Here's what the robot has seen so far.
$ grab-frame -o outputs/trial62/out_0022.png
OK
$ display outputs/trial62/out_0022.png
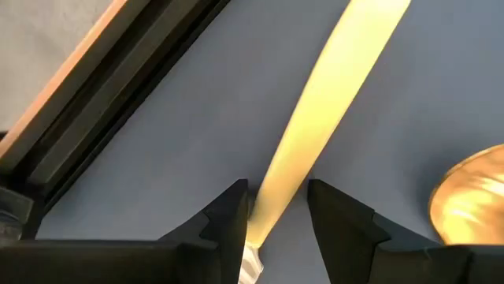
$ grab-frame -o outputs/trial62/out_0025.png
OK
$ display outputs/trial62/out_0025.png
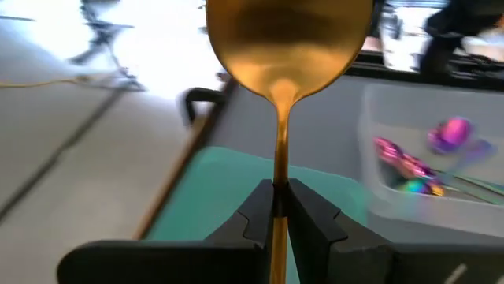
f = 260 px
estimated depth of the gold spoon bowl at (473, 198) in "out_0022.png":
10.5 cm
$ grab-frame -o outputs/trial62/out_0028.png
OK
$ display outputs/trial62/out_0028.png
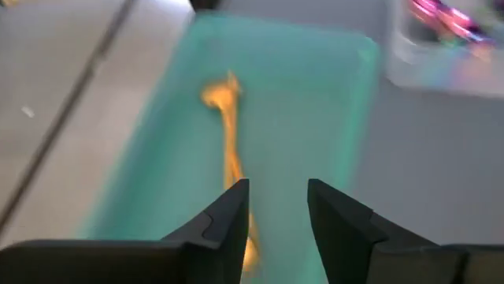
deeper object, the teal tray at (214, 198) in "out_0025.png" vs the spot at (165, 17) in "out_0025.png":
The spot at (165, 17) in "out_0025.png"
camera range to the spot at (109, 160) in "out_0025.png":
150.5 cm
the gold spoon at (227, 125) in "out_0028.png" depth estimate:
27.6 cm
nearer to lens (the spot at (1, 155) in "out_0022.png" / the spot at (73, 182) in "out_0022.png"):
The spot at (1, 155) in "out_0022.png"
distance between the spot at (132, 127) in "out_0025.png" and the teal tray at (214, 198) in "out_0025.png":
156.8 cm
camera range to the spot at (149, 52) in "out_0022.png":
10.6 cm
